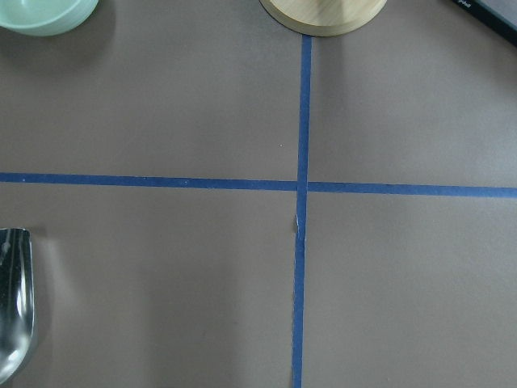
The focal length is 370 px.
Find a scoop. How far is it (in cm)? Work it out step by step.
Position in the image: (17, 286)
Edges: (17, 229), (17, 370)
Apparent size = 370 − 229 = 141 px
True size ≈ 13.6 cm
Depth = focal length × true size ÷ apparent size = 370 × 13.6 ÷ 141 = 35.7 cm
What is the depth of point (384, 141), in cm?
38.2
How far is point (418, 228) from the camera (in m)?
0.38
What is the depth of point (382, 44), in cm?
38.9
